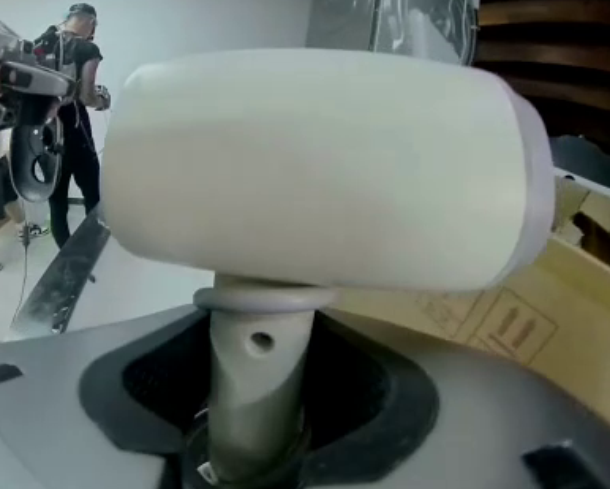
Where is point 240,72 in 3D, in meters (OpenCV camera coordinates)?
(-0.016, -0.046, 0.052)

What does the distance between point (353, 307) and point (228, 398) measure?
0.28 meters

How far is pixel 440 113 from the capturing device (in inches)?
2.10

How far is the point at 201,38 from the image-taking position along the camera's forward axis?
1.54 m

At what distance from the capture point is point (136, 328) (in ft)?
0.21

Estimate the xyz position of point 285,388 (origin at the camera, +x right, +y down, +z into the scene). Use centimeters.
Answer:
(-0.6, 5.4, 8.6)

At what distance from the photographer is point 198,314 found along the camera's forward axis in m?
0.08

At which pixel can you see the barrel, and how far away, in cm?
(316,166), 5.5 cm

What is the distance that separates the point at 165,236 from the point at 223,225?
1.9 centimetres

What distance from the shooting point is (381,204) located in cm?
5.8

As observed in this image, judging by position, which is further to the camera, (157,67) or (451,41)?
(451,41)

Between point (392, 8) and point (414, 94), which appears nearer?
point (414, 94)

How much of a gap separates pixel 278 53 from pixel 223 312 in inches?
3.33

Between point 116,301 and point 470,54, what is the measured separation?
1.32 metres

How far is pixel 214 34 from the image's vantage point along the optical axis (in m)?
1.56

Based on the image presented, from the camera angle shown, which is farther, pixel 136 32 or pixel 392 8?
pixel 136 32

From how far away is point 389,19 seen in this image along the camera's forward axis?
530mm

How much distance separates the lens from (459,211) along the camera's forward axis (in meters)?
0.06
